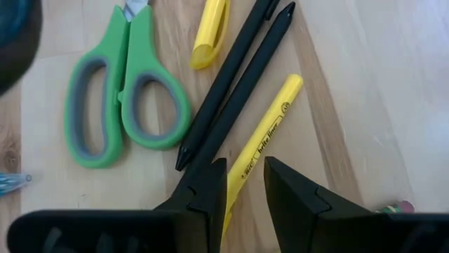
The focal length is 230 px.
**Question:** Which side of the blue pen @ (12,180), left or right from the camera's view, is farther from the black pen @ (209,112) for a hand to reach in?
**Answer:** left

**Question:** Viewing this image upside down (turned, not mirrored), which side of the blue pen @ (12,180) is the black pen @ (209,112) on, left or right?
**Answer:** left

